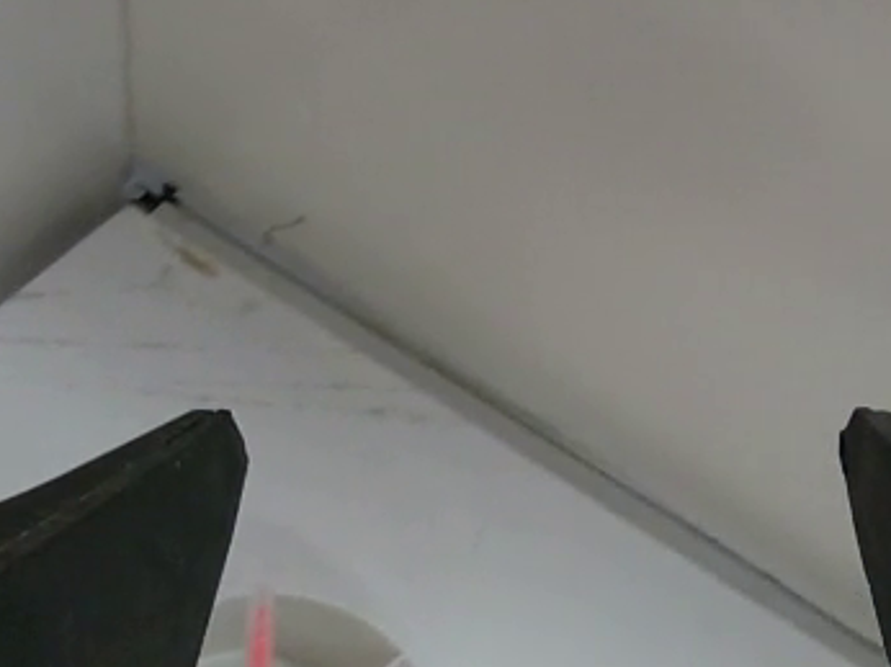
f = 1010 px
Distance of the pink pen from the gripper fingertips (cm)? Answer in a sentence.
I'd put it at 28.1 cm.

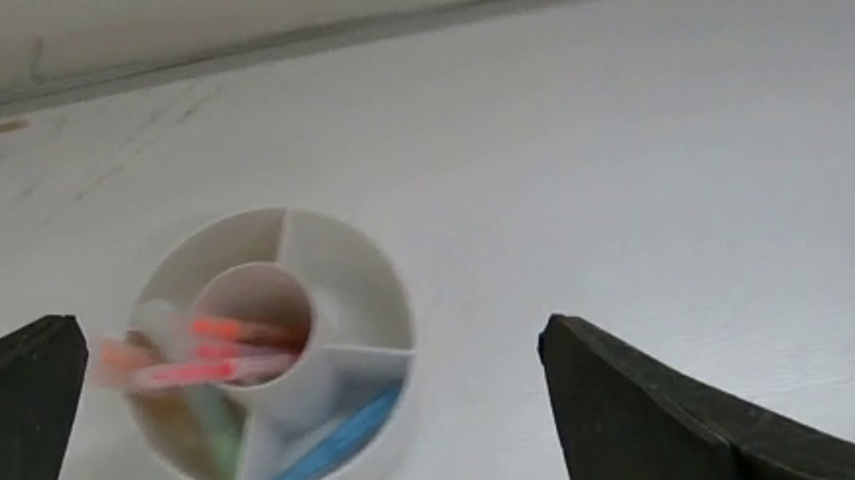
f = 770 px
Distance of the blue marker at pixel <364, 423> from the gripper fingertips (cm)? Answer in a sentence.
I'd put it at 24.8 cm.

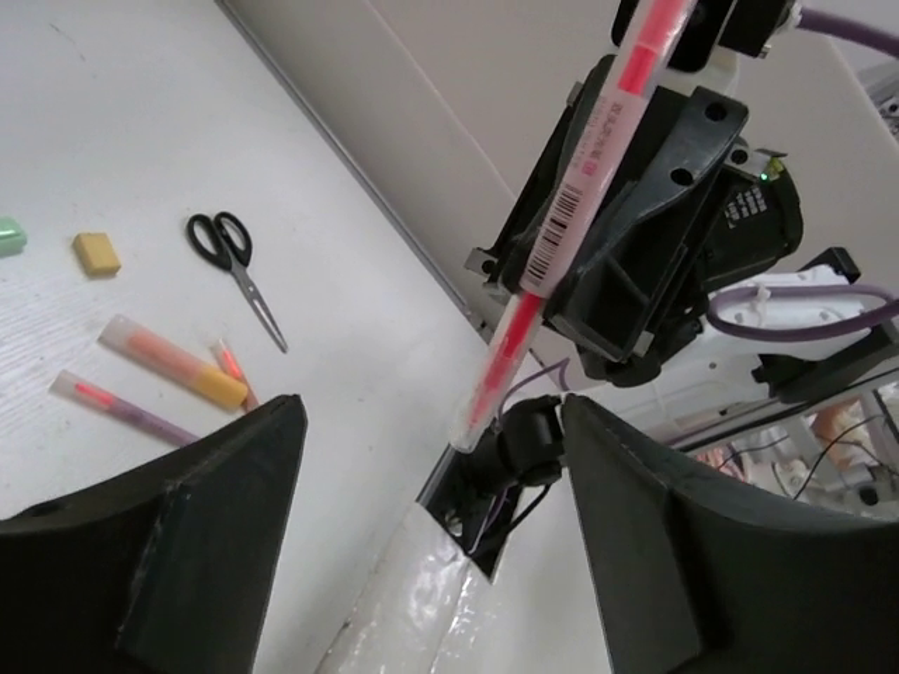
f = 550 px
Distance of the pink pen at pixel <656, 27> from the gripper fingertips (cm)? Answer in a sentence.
I'd put it at 10.0 cm.

